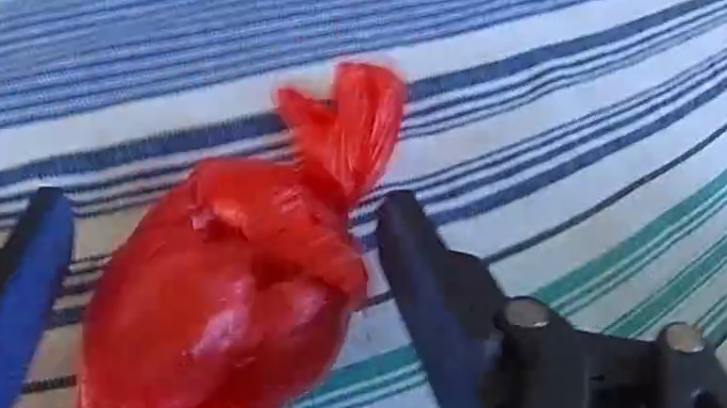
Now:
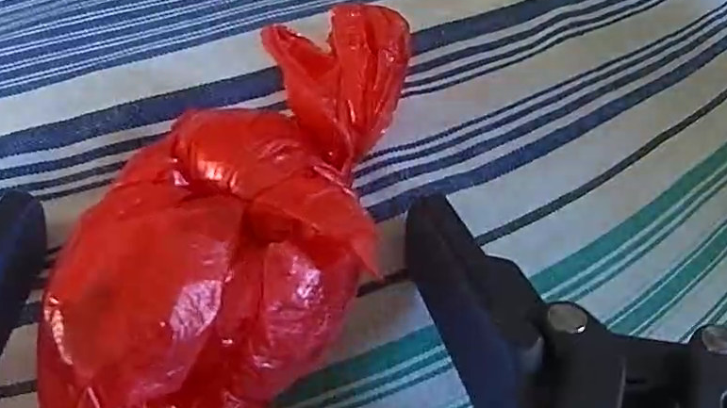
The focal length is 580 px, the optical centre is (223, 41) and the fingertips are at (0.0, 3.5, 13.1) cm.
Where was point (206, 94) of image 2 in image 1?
[227, 130]
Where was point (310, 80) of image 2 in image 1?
[315, 134]
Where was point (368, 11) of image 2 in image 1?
[369, 70]
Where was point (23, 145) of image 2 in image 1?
[60, 168]
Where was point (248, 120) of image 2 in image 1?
[259, 171]
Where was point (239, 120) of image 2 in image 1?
[251, 171]
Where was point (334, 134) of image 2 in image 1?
[334, 185]
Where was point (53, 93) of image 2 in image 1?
[87, 121]
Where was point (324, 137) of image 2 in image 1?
[326, 187]
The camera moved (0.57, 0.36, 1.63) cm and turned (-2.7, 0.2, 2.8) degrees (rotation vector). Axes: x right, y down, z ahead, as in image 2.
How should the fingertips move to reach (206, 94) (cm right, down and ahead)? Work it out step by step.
Same point in image 1: (227, 130)
Lens distortion: small
Without the rotation = (227, 130) rotated by (2.7, -0.2, -2.8) degrees = (229, 102)
Disparity in x = 229 - 206 = 23 px
Pixels from centre = 229 - 223 = 6 px
Depth = (focal length · move right - pixels from centre · move ahead) / disparity = (580 · 0.57 - 6 · 1.63) / 23 = (330.6 - 9.78) / 23 = 320.82 / 23 = 13.9 cm
Right of the camera = (x - centre x) · depth / focal length = (206 - 223) · 13.9 / 580 = -0.4 cm
Down from the camera = (y - centre y) · depth / focal length = (94 - 41) · 13.9 / 580 = 1.3 cm
From the fingertips = (right, down, depth) - fingertips = (-0.4, 1.3, 13.9) - (0.0, 3.5, 13.1) = (-0.4, -2.2, 0.8) cm
Is that point where the fingertips would close? no
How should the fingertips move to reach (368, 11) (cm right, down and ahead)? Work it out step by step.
Same point in image 1: (369, 70)
Lens distortion: too large to triangulate
Depth ≈ 13.3 cm
Right of the camera = (x - centre x) · depth / focal length = (368 - 223) · 13.3 / 580 = 3.3 cm
Down from the camera = (y - centre y) · depth / focal length = (11 - 41) · 13.3 / 580 = -0.7 cm
From the fingertips = (right, down, depth) - fingertips = (3.3, -0.7, 13.3) - (0.0, 3.5, 13.1) = (3.3, -4.2, 0.2) cm
Is that point where the fingertips would close? no
